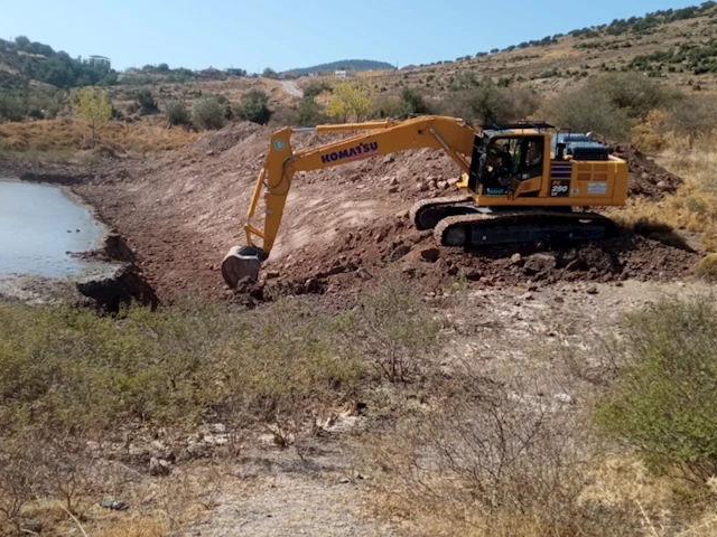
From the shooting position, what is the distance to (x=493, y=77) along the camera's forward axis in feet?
203

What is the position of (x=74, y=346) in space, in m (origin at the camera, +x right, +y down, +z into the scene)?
(-3.01, 0.82, 8.26)

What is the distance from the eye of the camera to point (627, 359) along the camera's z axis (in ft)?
29.3

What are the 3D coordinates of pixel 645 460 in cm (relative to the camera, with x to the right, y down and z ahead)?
(196, 131, 543)

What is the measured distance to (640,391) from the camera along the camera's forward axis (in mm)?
5866

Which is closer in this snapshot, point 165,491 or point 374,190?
point 165,491

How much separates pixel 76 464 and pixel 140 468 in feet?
2.50

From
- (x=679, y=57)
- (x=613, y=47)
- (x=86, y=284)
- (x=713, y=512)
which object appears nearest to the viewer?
(x=713, y=512)

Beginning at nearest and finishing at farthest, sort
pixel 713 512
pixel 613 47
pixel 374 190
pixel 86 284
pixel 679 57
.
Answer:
pixel 713 512
pixel 86 284
pixel 374 190
pixel 679 57
pixel 613 47

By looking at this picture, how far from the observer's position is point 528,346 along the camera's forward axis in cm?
1061

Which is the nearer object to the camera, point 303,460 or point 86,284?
point 303,460

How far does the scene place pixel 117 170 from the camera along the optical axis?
36.4 m

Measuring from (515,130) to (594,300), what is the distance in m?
3.50

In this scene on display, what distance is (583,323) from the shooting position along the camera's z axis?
1146cm

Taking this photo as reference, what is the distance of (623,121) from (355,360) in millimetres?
19844

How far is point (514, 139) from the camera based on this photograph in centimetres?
1395

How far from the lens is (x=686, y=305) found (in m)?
9.60

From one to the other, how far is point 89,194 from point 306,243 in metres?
17.1

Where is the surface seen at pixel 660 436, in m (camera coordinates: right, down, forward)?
(1.99, 1.11, 5.26)

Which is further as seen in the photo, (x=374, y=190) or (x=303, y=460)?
(x=374, y=190)

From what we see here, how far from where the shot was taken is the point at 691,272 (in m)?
13.1

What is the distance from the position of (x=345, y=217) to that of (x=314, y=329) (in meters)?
8.14

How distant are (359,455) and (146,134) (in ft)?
144
